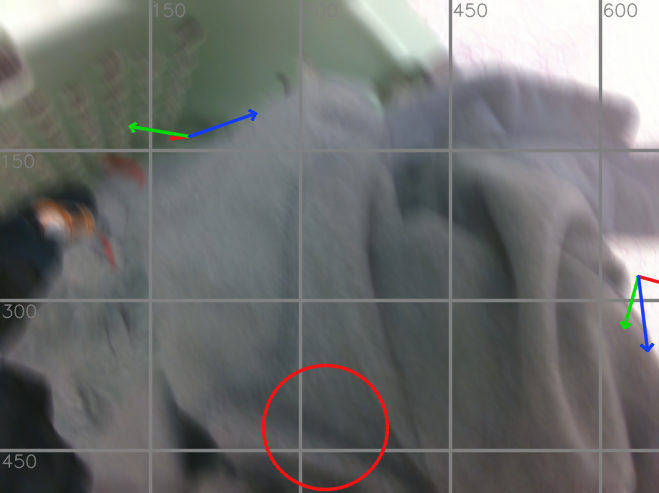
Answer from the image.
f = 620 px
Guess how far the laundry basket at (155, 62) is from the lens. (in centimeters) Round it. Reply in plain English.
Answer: I'd say 48 cm.
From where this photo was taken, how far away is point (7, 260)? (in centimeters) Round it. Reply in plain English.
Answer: It's roughly 67 cm from the lens.
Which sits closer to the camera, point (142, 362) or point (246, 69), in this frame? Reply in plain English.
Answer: Point (246, 69) is in front.
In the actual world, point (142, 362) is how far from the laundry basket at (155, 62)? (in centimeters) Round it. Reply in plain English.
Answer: Estimated: 33 cm.
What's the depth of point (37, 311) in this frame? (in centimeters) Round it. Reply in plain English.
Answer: It's roughly 67 cm from the lens.
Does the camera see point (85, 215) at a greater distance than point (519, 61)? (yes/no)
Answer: yes
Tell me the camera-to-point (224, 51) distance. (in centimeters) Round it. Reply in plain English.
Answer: I'd estimate 51 cm.
